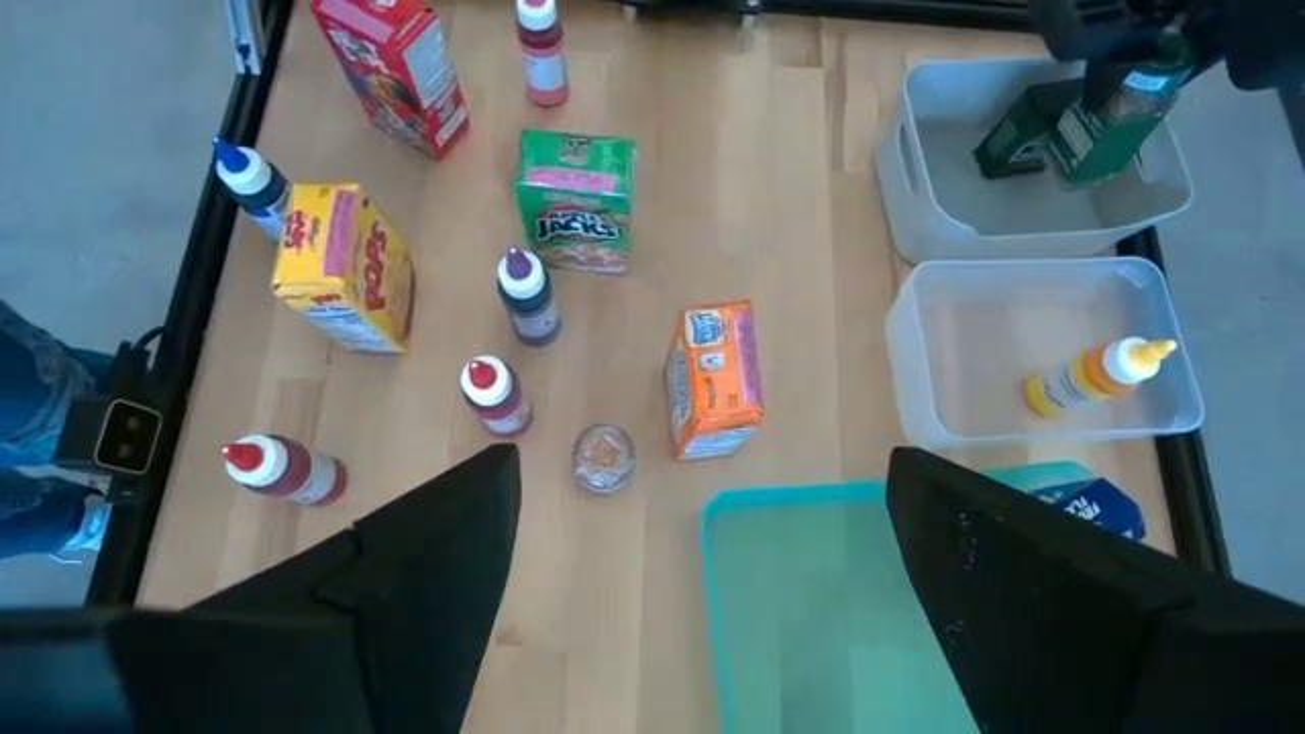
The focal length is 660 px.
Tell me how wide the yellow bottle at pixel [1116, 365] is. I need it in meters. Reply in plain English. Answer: To grasp the yellow bottle at pixel [1116, 365], the gripper must open about 0.034 m.
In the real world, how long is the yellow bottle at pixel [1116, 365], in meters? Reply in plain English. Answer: Lengthwise, the yellow bottle at pixel [1116, 365] comes in at around 0.106 m.
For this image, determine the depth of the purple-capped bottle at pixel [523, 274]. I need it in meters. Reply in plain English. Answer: The camera is separated from the purple-capped bottle at pixel [523, 274] by 0.404 m.
